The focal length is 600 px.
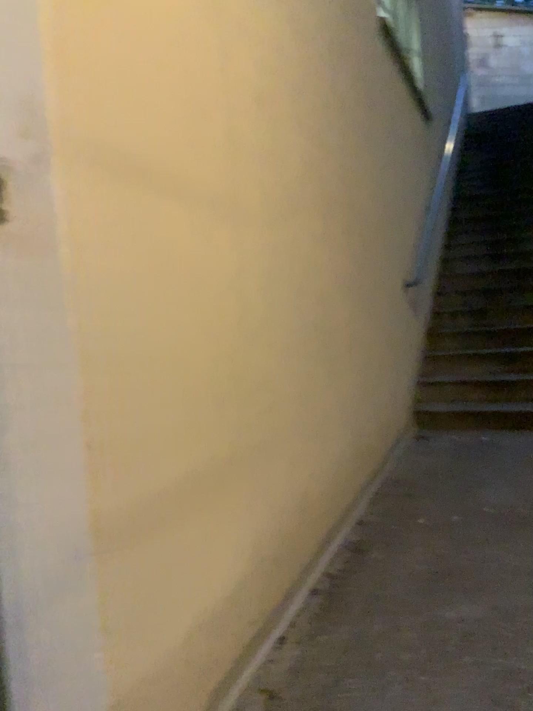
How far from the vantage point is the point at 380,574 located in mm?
2016

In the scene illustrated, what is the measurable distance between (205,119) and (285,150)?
0.59m

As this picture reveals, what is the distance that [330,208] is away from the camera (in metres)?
2.49

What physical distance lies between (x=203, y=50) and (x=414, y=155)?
357cm

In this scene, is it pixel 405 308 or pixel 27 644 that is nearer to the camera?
pixel 27 644

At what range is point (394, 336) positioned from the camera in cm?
369

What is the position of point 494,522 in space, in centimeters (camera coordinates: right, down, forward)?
(91, 69, 237)

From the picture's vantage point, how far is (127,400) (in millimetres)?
1155

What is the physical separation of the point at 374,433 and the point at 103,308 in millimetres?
2210

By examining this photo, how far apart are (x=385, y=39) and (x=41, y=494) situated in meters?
3.95

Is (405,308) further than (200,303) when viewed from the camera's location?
Yes

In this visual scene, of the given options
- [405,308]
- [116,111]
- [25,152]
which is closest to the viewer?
[25,152]

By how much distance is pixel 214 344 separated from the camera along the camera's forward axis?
149cm

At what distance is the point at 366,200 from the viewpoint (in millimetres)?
3102

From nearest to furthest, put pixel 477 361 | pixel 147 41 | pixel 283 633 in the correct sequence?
pixel 147 41, pixel 283 633, pixel 477 361

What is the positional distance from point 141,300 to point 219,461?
0.49 metres

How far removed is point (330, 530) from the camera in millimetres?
2295

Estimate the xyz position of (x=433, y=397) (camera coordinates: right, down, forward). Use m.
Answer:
(1.24, 0.36, 4.40)

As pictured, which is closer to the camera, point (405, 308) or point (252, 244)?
point (252, 244)

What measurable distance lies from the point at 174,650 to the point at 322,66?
2.24m

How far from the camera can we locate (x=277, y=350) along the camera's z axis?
1.89 meters

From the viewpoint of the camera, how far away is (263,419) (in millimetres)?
1760

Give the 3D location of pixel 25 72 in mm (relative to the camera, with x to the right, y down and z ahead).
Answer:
(-423, -484, 1050)
